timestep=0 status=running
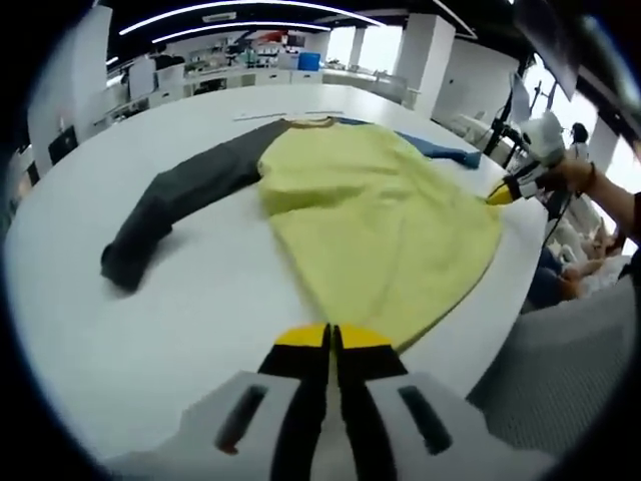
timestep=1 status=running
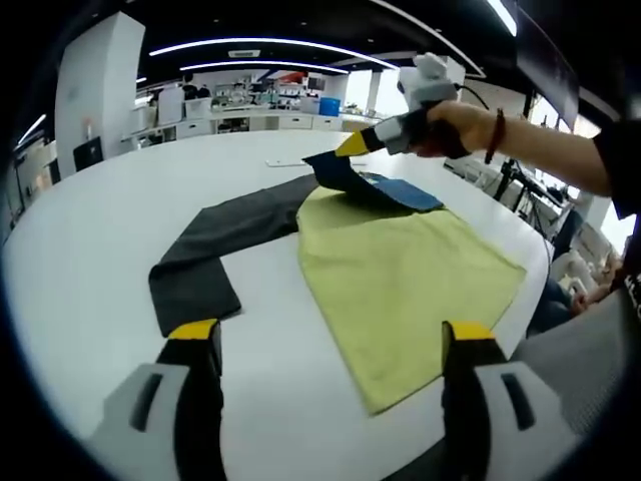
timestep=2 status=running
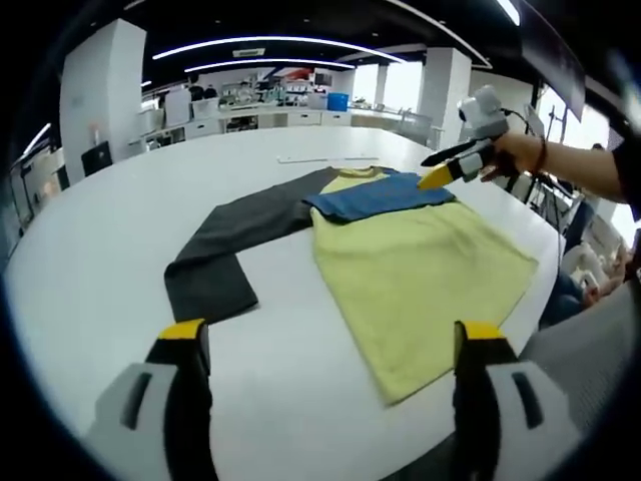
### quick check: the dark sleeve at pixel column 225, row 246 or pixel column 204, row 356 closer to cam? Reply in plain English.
Pixel column 204, row 356 is the nearer one.

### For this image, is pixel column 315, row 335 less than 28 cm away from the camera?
yes

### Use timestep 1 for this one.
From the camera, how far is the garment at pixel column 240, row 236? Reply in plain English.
Somewhere near 25.9 cm.

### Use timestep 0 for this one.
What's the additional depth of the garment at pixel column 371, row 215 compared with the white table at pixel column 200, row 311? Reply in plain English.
Just about 8.7 cm.

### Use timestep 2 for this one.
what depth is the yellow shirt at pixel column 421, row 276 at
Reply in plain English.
23.0 cm from the camera.

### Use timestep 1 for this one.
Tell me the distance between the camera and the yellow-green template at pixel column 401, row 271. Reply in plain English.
Roughly 24.9 cm from the viewpoint.

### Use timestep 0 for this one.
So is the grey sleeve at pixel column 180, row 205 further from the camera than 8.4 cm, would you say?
yes

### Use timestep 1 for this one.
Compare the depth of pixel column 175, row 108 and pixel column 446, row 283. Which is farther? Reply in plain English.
Pixel column 175, row 108 is the more distant one.

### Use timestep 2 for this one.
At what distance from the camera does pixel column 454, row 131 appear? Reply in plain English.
356.9 cm from the camera.

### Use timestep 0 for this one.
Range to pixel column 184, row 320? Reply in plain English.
It's 11.9 cm away.

